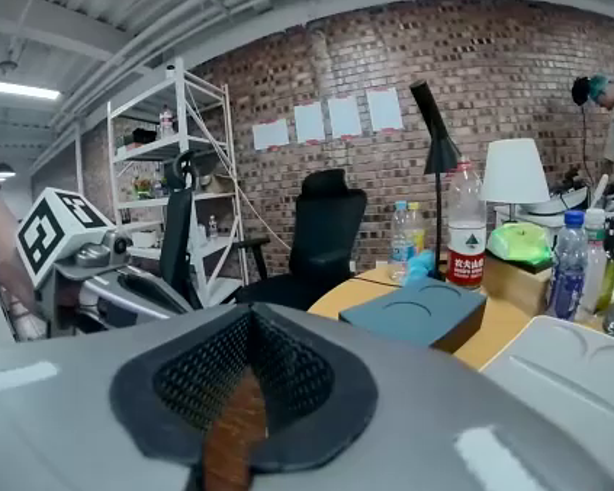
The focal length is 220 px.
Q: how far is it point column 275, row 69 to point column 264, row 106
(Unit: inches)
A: About 12.5 inches.
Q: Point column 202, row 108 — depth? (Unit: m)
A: About 1.466 metres.
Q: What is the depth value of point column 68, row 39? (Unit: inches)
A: About 23.4 inches.
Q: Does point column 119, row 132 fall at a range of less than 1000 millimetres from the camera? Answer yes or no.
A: No.
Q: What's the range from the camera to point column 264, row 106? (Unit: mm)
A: About 1455 millimetres.
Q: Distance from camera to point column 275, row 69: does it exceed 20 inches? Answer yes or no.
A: Yes.
